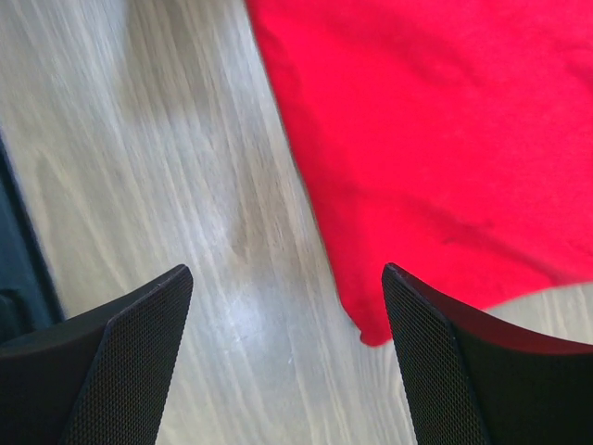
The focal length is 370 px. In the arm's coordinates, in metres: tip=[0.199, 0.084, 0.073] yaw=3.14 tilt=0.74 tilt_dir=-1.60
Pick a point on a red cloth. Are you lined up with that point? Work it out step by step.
Red cloth: at (437, 118)
Where the gripper would land if lowered straight down: (285, 244)
Error right in the image: about 0.086 m
Error up in the image: about 0.070 m
Image right, in the arm's axes = (cos(yaw), sin(yaw)) = (cos(3.14), sin(3.14)) = (-1.000, 0.002)
Image up, in the arm's axes = (-sin(yaw), cos(yaw)) = (-0.002, -1.000)
Move = error right * image right + error up * image up = 0.086 * (-1.000, 0.002) + 0.070 * (-0.002, -1.000) = (-0.086, -0.070) m
Goal = tip + move = (0.199, 0.084) + (-0.086, -0.070) = (0.113, 0.014) m
Length of the move = sqrt((-0.086)^2 + (-0.070)^2) = 0.111 m
Lined up (within 0.02 m)? 0.111 >= 0.02, so no
